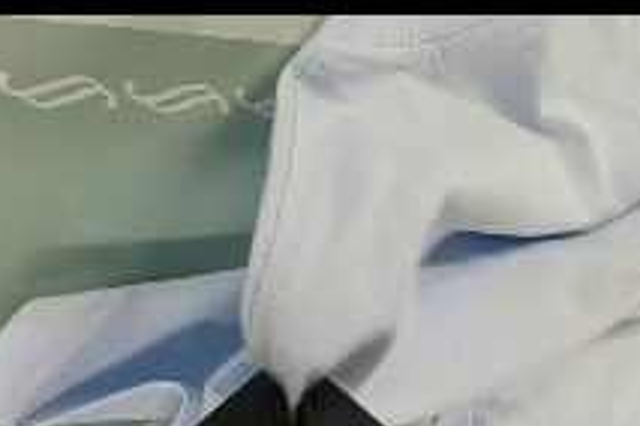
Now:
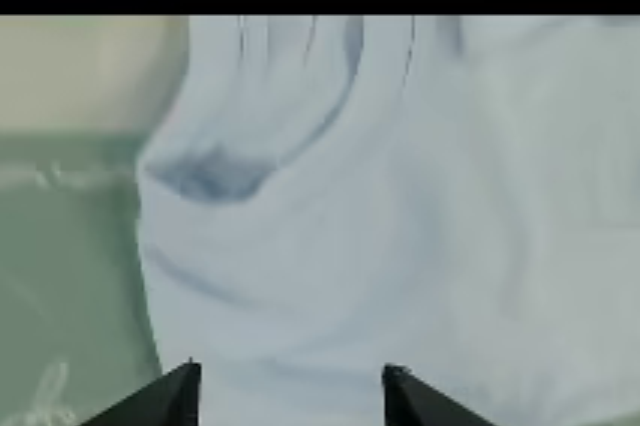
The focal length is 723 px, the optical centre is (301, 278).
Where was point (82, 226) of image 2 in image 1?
out of view
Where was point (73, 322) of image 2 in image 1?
out of view
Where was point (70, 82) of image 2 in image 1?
out of view
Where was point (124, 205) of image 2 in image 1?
out of view
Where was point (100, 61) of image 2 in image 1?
out of view
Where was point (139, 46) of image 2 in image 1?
out of view
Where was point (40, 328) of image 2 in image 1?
out of view
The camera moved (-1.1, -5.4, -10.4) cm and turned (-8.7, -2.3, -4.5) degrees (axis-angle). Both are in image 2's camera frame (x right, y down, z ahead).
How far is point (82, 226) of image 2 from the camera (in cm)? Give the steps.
In image 1: out of view, so can't triangulate
Depth ~ 28.9 cm
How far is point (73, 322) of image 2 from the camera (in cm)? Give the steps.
In image 1: out of view, so can't triangulate
Depth ~ 30.0 cm
